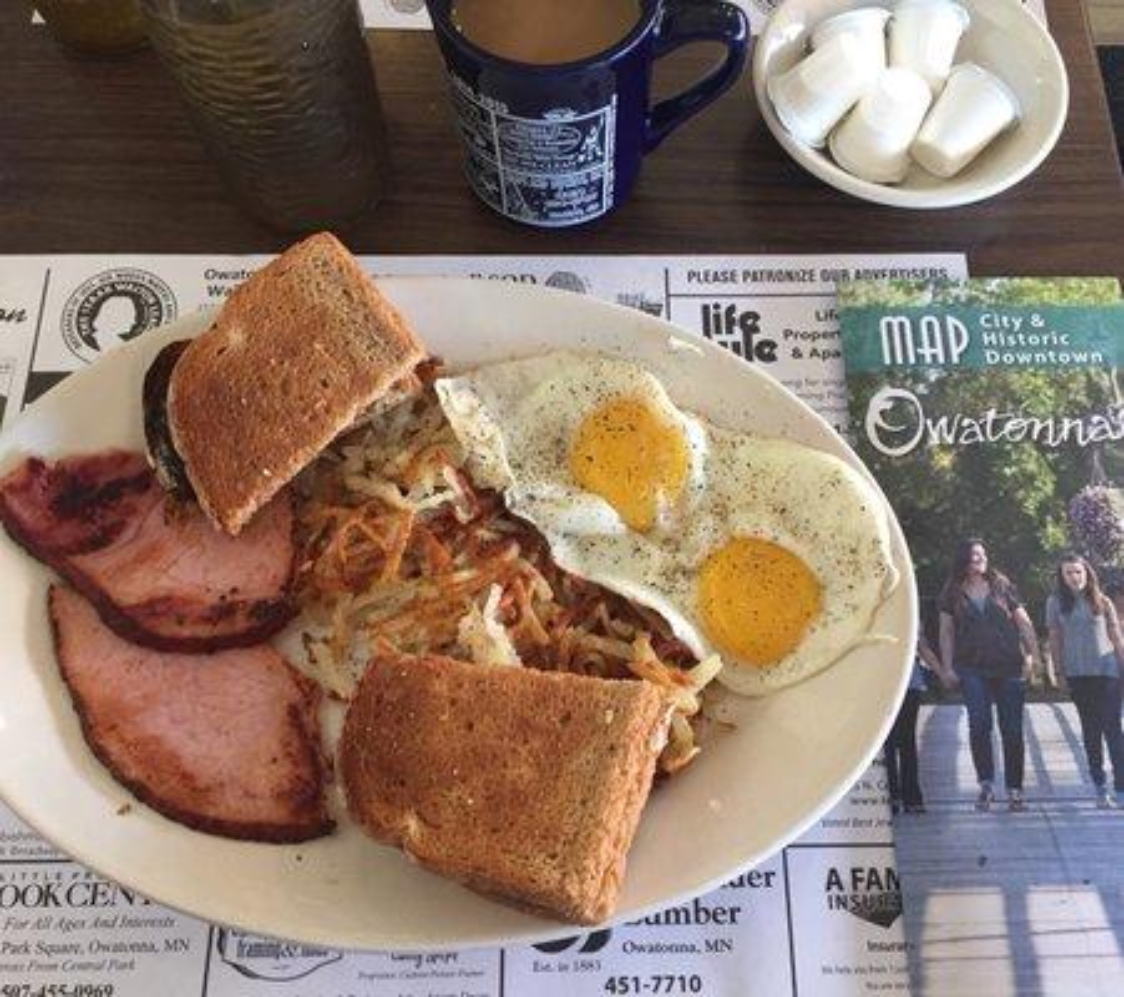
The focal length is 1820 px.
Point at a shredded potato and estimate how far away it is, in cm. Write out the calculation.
Pixel: (457, 574)
Edge pixels: (302, 494), (696, 699)
Size in pixels = √((696 − 302)² + (699 − 494)²) = 444 px
True size ≈ 13.7 cm
Depth = focal length × true size / size in pixels = 1820 × 13.7 / 444 = 56.2 cm
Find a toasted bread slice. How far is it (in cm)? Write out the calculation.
Pixel: (504, 776)
Edge pixels: (345, 731), (639, 811)
Size in pixels = √((639 − 345)² + (811 − 731)²) = 305 px
True size ≈ 8.4 cm
Depth = focal length × true size / size in pixels = 1820 × 8.4 / 305 = 50.1 cm
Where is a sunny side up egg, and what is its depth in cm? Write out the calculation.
Pixel: (681, 512)
Edge pixels: (447, 377), (871, 621)
Size in pixels = √((871 − 447)² + (621 − 377)²) = 489 px
True size ≈ 15.0 cm
Depth = focal length × true size / size in pixels = 1820 × 15.0 / 489 = 55.8 cm
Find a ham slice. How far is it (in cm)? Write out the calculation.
Pixel: (198, 729)
Edge pixels: (51, 621), (330, 821)
Size in pixels = √((330 − 51)² + (821 − 621)²) = 343 px
True size ≈ 10.1 cm
Depth = focal length × true size / size in pixels = 1820 × 10.1 / 343 = 53.6 cm
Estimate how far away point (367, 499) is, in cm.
56.8
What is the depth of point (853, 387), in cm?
61.0
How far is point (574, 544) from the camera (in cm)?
56.2
